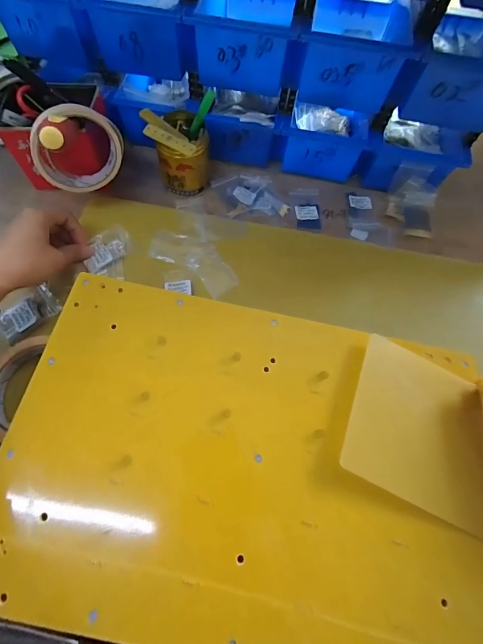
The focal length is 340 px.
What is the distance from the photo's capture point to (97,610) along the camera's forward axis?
264mm

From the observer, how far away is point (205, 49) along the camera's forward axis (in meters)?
0.316

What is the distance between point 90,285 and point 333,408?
0.823 feet

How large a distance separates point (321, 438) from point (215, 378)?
101 millimetres

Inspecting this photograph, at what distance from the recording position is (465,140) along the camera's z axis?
0.386 m

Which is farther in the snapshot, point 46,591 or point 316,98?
point 316,98

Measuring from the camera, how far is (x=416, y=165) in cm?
40.8

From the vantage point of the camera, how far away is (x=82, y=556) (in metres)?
0.270

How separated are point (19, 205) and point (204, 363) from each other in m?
0.333

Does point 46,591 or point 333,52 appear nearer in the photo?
point 46,591

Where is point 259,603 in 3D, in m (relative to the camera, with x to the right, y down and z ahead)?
(0.011, 0.189, 0.280)

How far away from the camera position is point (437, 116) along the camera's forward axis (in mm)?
350

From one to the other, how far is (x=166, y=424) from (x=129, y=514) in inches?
2.52

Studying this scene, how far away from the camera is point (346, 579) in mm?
289

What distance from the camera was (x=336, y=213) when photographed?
17.52 inches

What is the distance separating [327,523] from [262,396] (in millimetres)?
101

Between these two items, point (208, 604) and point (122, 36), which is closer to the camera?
point (208, 604)

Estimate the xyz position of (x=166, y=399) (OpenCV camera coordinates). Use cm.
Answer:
(-6.5, 6.2, 30.8)

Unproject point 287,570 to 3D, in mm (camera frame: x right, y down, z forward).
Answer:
(32, 173, 287)

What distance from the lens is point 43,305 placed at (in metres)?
0.376

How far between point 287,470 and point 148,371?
0.139 metres

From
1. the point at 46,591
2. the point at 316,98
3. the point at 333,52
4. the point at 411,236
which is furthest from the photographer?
the point at 411,236

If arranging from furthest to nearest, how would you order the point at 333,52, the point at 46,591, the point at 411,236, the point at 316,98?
the point at 411,236 > the point at 316,98 > the point at 333,52 > the point at 46,591
